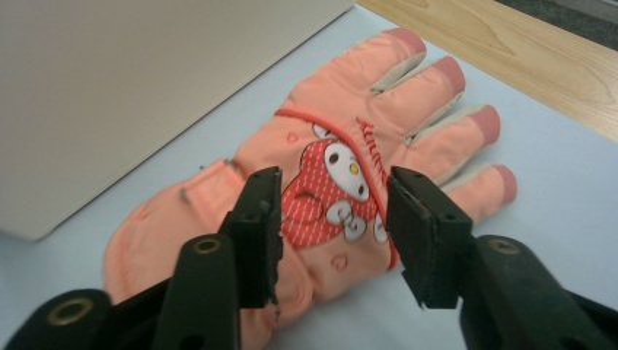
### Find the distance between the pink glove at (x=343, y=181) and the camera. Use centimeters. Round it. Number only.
13

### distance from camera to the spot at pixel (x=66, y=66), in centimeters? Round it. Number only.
15

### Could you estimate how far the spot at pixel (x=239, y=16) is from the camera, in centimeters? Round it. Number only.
20

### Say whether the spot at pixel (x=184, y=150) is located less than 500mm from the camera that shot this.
yes

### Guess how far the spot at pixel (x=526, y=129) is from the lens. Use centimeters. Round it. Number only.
19

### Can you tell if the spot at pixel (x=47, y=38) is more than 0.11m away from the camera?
yes

